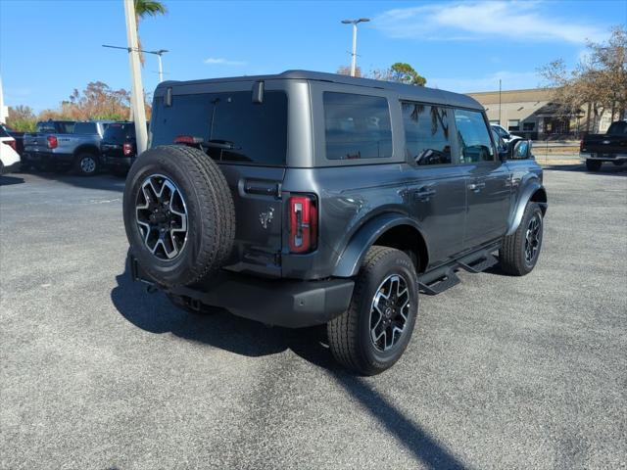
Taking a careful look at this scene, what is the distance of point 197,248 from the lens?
9.75 feet

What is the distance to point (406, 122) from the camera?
12.8 ft

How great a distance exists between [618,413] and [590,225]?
672cm

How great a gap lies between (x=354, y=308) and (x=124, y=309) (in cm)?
247

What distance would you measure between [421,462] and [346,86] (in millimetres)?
2275

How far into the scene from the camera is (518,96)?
2472 inches

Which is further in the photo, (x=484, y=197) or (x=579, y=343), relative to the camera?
(x=484, y=197)

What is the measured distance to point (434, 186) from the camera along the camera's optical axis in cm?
399

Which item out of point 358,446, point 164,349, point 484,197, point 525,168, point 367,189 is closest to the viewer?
point 358,446

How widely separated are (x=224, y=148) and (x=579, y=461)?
2650 millimetres

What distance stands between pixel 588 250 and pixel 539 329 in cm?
346

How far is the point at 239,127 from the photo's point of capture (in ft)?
11.0

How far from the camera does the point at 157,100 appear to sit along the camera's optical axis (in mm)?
3955

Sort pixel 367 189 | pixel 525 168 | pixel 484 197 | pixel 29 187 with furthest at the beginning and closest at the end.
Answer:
pixel 29 187 > pixel 525 168 > pixel 484 197 > pixel 367 189

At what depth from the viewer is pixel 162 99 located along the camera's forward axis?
393 cm

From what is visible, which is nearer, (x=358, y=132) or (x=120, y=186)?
(x=358, y=132)

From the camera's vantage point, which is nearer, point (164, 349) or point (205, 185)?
point (205, 185)

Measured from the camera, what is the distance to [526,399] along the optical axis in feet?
10.5

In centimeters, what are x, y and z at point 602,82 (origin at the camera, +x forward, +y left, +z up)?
(3241, -1795, 944)

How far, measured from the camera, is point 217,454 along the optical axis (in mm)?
2674

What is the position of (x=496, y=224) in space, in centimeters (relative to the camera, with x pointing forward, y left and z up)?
(513, -179, 10)

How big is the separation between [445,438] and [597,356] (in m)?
1.67

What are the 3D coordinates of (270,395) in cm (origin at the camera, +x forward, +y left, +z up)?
(326, 27, -100)
